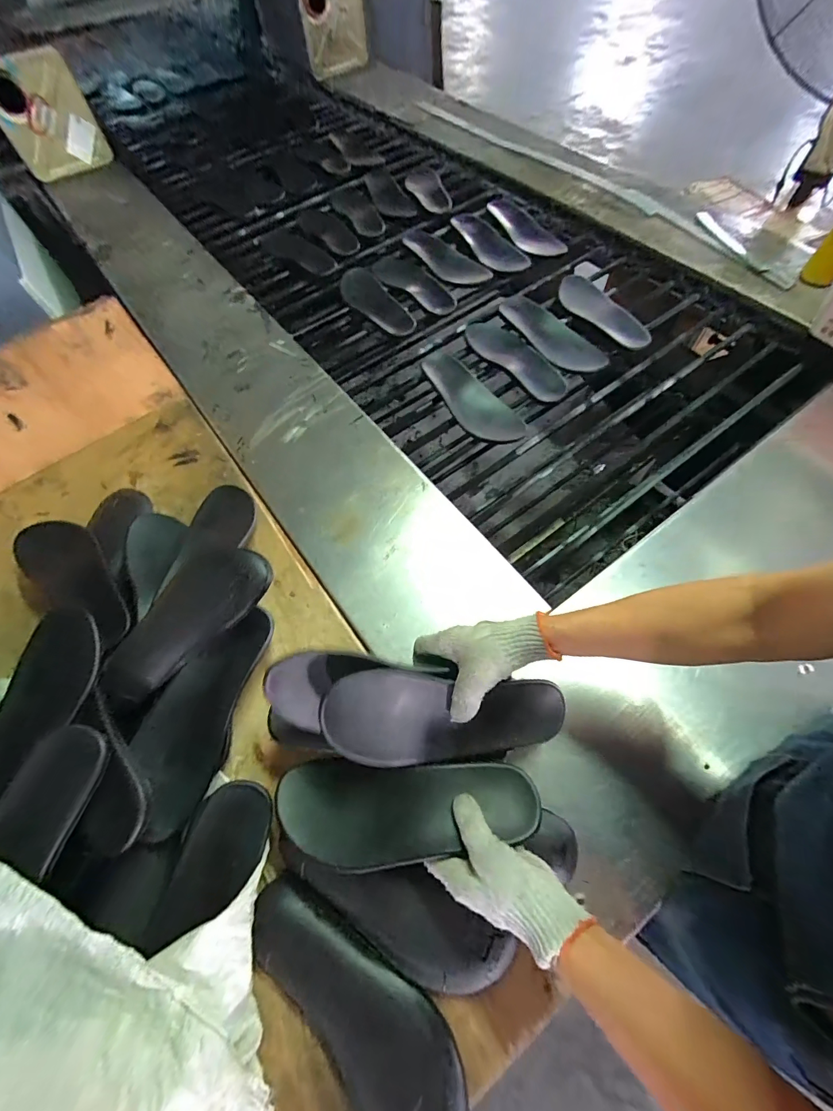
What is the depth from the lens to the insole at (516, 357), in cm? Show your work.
Opposite edges: (470, 324), (563, 396)
Physical span across the view ≈ 23.4 cm
Span in pixels = √((563 − 470)² + (396 − 324)²) = 118 px
Focal length ≈ 410 px
Distance = focal length × physical span / span in pixels = 410 × 23.4 / 118 = 81.3 cm
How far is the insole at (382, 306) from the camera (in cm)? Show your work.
Opposite edges: (344, 273), (407, 336)
Physical span across the view ≈ 19.7 cm
Span in pixels = √((407 − 344)² + (336 − 273)²) = 89 px
Distance = focal length × physical span / span in pixels = 410 × 19.7 / 89 = 90.8 cm
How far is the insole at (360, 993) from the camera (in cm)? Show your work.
Opposite edges: (278, 876), (427, 1110)
Physical span across the view ≈ 27.2 cm
Span in pixels = √((427 − 278)² + (1110 − 876)²) = 277 px
Distance = focal length × physical span / span in pixels = 410 × 27.2 / 277 = 40.3 cm
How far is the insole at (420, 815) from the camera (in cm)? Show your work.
Opposite edges: (275, 814), (542, 814)
Physical span across the view ≈ 26.7 cm
Span in pixels = 542 − 275 = 267 px
Distance = focal length × physical span / span in pixels = 410 × 26.7 / 267 = 41.0 cm
